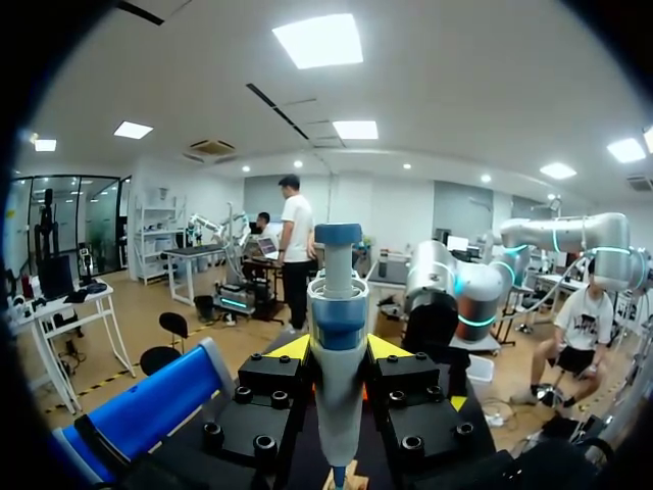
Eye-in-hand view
### How far does the spot at pixel column 268, row 255 lie from the point of view of this shot?
roughly 2.58 meters

### how far apart the spot at pixel column 459, row 182 and the spot at pixel column 268, row 255
roughly 4.71 meters

### What's the z-distance of the spot at pixel column 271, row 242 from the camera?
roughly 2.85 meters

